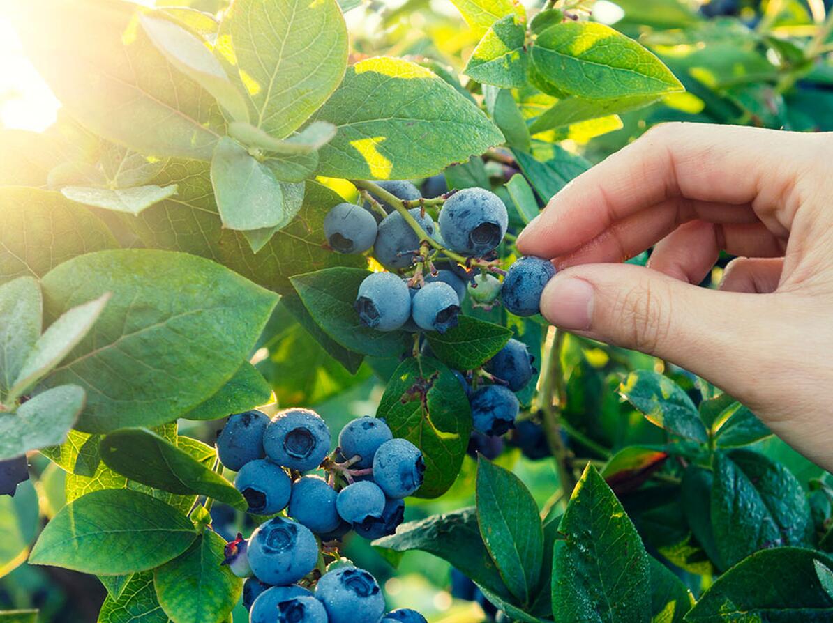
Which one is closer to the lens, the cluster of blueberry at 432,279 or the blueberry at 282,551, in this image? blueberry
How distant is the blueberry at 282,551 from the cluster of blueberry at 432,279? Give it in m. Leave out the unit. 0.081
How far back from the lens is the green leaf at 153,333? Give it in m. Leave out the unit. 0.248
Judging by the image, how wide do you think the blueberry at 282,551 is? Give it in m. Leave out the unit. 0.015
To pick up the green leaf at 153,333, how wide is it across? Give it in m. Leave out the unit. 0.037
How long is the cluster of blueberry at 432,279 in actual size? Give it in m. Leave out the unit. 0.056
